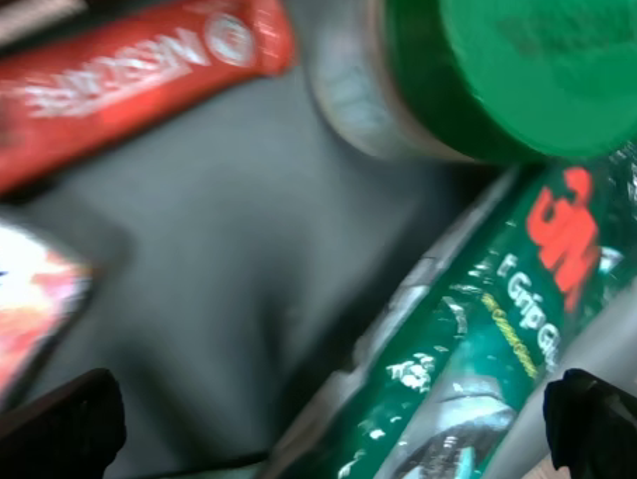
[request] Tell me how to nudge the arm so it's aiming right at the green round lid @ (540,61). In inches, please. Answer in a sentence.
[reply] Shift it 1.6 inches to the right and 2.5 inches up.
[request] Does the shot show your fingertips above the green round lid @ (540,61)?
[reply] No.
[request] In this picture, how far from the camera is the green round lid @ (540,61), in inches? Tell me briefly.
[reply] Roughly 3.5 inches.
